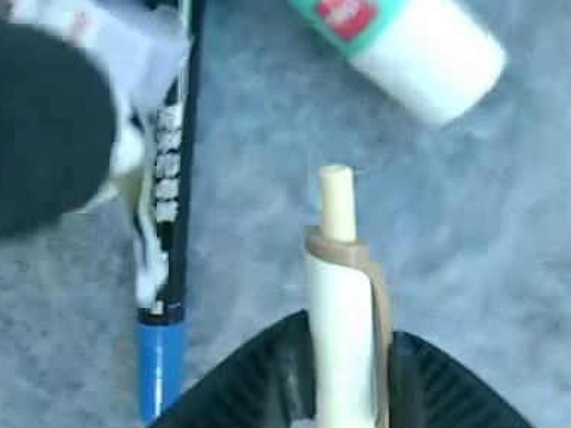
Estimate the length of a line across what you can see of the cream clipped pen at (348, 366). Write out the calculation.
Real size: about 1.4 cm
Endpoints: (316, 369), (388, 364)
Apparent size = sqrt((388 - 316)^2 + (369 - 364)^2) = 72 px
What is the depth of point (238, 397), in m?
0.105
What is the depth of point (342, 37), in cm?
11.7
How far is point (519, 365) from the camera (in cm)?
15.7
